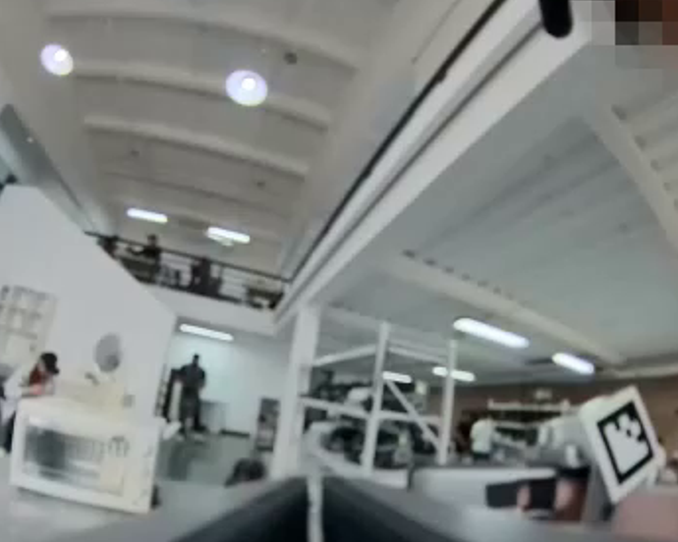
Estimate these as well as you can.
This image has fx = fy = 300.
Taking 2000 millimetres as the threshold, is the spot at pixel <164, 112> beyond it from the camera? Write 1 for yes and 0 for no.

1

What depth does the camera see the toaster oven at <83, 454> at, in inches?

26.5 inches

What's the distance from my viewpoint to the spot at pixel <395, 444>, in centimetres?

190.2 centimetres

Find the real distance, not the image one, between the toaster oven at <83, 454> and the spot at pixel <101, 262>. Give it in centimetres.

410.5 centimetres

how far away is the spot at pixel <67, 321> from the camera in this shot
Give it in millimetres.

3181 millimetres

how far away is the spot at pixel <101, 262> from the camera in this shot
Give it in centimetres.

369.3 centimetres

